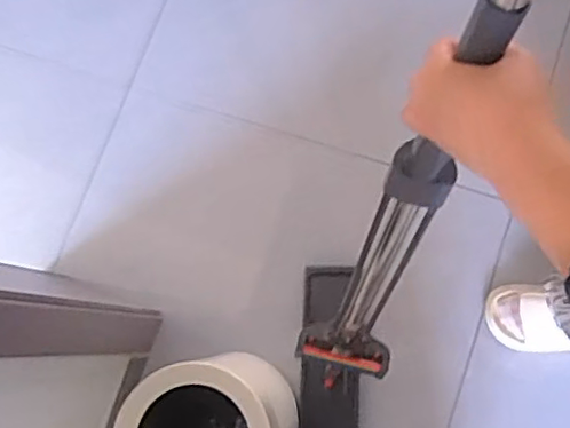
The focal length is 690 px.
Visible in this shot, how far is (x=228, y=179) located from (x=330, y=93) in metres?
0.279

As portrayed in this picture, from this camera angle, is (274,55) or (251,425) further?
(274,55)

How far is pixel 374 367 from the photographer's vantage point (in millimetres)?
1005

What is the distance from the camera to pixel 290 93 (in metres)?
1.430

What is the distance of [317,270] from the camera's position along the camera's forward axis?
51.27 inches

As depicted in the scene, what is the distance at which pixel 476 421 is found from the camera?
51.57 inches

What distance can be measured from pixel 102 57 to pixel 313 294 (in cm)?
76.1

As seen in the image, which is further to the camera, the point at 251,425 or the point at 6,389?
the point at 251,425

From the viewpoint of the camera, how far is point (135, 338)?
126.0cm

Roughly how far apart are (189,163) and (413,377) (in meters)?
0.610

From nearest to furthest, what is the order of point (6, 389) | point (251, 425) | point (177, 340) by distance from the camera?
point (6, 389), point (251, 425), point (177, 340)

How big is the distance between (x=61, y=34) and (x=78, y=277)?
22.44 inches

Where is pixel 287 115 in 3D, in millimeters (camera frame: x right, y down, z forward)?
(8, -206, 1422)

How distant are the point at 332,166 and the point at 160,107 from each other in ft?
1.221

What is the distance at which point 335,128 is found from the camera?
1.417 metres

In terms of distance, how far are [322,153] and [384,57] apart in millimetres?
242

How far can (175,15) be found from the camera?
4.660ft

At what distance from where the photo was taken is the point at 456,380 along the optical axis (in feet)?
4.295

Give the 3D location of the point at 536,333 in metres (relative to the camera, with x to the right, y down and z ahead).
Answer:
(0.440, 0.207, 1.206)

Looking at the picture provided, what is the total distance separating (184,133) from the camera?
1.403 metres

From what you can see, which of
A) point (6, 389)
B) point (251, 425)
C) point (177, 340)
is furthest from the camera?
point (177, 340)

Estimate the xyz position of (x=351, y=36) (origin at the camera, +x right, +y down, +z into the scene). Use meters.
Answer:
(0.143, -0.379, 1.448)

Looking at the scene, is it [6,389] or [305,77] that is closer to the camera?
[6,389]
